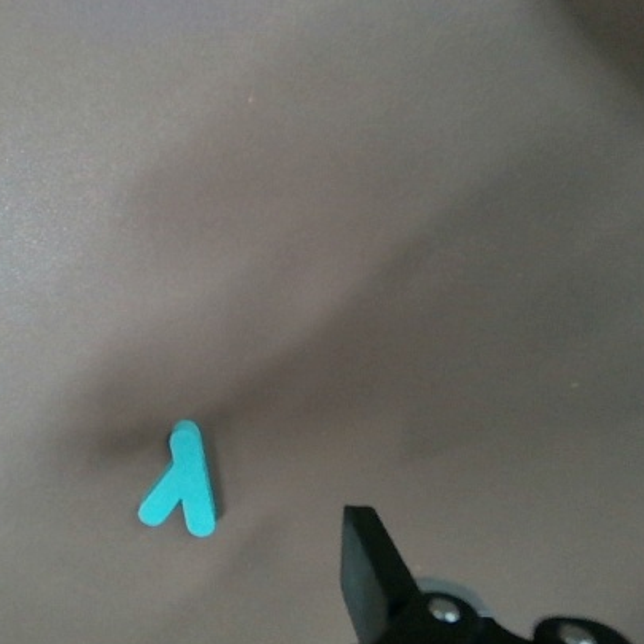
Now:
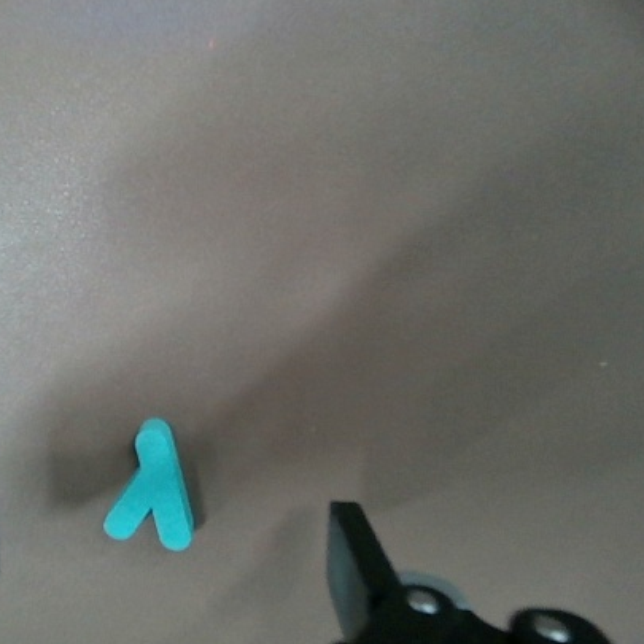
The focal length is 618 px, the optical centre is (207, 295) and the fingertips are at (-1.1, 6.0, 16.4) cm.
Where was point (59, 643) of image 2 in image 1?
[90, 619]
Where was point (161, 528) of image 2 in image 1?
[188, 517]
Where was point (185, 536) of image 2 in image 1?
[209, 524]
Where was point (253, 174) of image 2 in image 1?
[266, 184]
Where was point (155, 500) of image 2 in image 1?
[184, 491]
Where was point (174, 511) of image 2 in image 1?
[201, 502]
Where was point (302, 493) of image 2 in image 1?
[314, 483]
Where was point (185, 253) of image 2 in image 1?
[200, 258]
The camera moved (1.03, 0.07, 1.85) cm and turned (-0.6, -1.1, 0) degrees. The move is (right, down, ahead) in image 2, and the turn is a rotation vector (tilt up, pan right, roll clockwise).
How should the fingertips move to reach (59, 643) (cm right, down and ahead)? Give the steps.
Same point in image 1: (90, 619)
Lens distortion: small
Without the rotation = (90, 619) rotated by (0.6, 1.1, 0) degrees = (103, 610)
Shift in x = 103 - 59 = 44 px
Pixels from centre = 103 - 207 = -104 px
Depth = (focal length * move right - pixels from centre * move ahead) / shift = (618 * 1.03 - (-104) * 1.85) / 44 = (636.54 - (-192.4)) / 44 = 828.94 / 44 = 18.8 cm
Right of the camera = (x - centre x) * depth / focal length = (59 - 207) * 18.8 / 618 = -4.5 cm
Down from the camera = (y - centre y) * depth / focal length = (643 - 295) * 18.8 / 618 = 10.6 cm
Offset = (right, down, depth) - fingertips = (-4.5, 10.6, 18.8) - (-1.1, 6.0, 16.4) = (-3.4, 4.6, 2.4) cm
Would closing now pinch that exact spot? no
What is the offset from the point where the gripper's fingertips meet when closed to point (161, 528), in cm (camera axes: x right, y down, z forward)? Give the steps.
Same point in image 1: (188, 517)
Lens distortion: small
Without the rotation = (188, 517) rotated by (0.6, 1.1, 0) degrees = (200, 510)
Shift in x = 200 - 161 = 39 px
Pixels from centre = 200 - 207 = -7 px
Depth = (focal length * move right - pixels from centre * move ahead) / shift = (618 * 1.03 - (-7) * 1.85) / 39 = (636.54 - (-12.95)) / 39 = 649.49 / 39 = 16.7 cm
Right of the camera = (x - centre x) * depth / focal length = (161 - 207) * 16.7 / 618 = -1.2 cm
Down from the camera = (y - centre y) * depth / focal length = (528 - 295) * 16.7 / 618 = 6.3 cm
Offset = (right, down, depth) - fingertips = (-1.2, 6.3, 16.7) - (-1.1, 6.0, 16.4) = (-0.1, 0.3, 0.3) cm
Would closing now pinch that exact spot? yes
